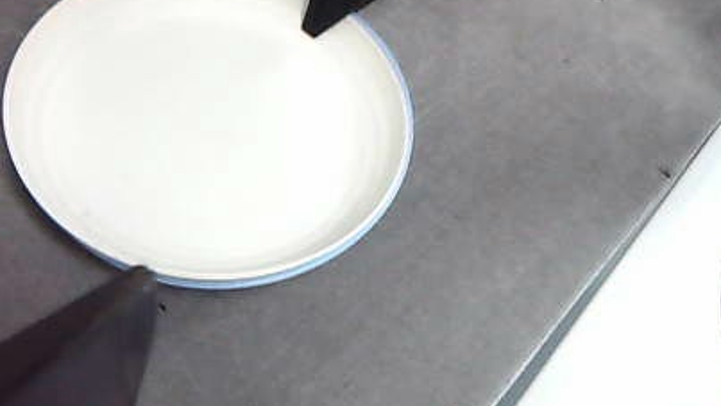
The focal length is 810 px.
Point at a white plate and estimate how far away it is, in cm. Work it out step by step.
Location: (197, 115)
Edge pixels: (2, 125), (412, 125)
Span in the image = 412 - 2 = 410 px
True span ≈ 22.1 cm
Distance = focal length × true span / span in the image = 810 × 22.1 / 410 = 43.7 cm
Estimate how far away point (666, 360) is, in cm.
45.1
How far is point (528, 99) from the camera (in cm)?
54.9
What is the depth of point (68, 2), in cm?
47.4
